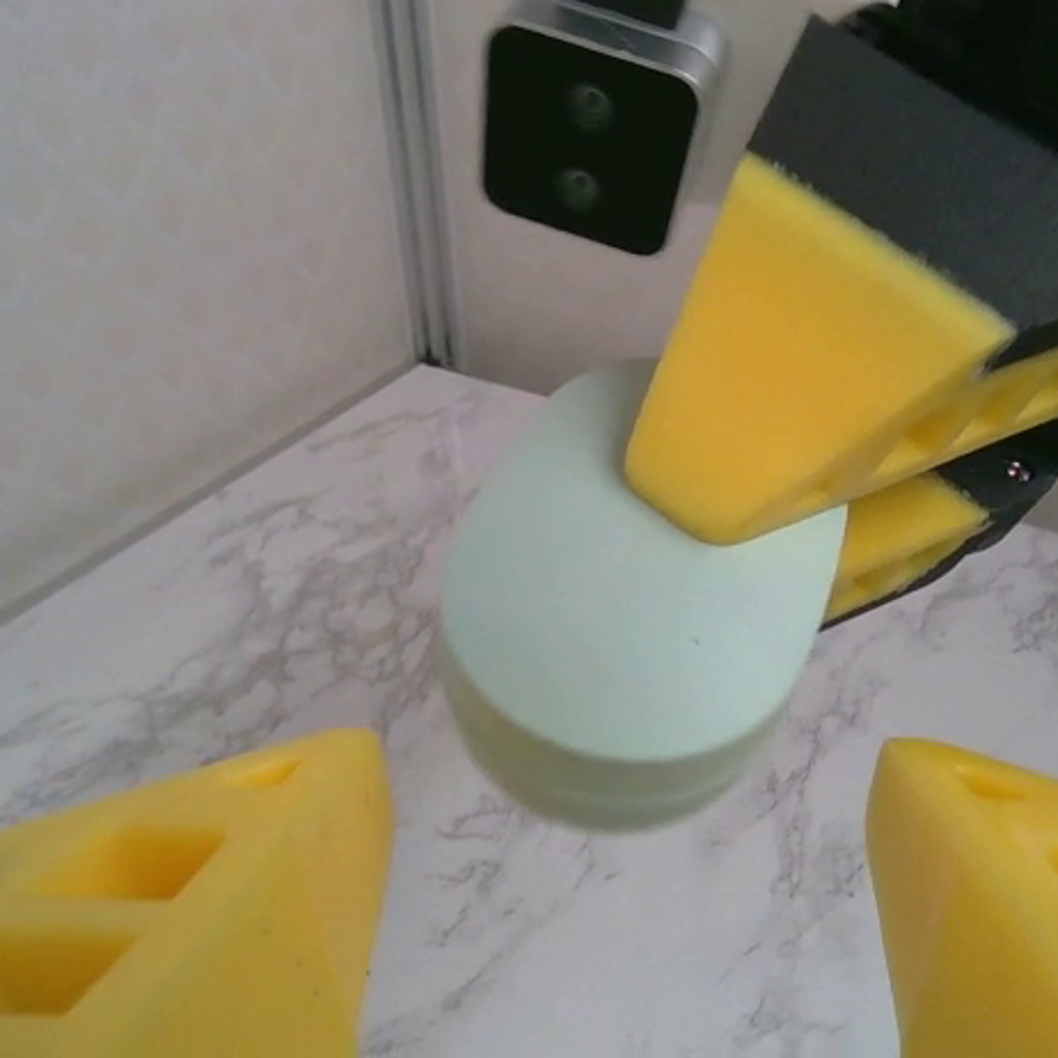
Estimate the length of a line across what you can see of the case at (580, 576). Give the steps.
Physical size ≈ 3.9 cm
Edge pixels: (475, 501), (777, 716)
Size in the image = √((777 − 475)² + (716 − 501)²) = 371 px
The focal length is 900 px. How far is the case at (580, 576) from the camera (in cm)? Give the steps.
Depth = focal length × physical size ÷ size in the image = 900 × 3.9 ÷ 371 = 9.5 cm
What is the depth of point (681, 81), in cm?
15.1
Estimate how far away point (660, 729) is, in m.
0.083
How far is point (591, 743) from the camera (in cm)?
8.2
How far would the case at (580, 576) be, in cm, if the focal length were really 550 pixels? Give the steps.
Depth = focal length × physical size ÷ size in the image = 550 × 3.9 ÷ 371 = 5.8 cm
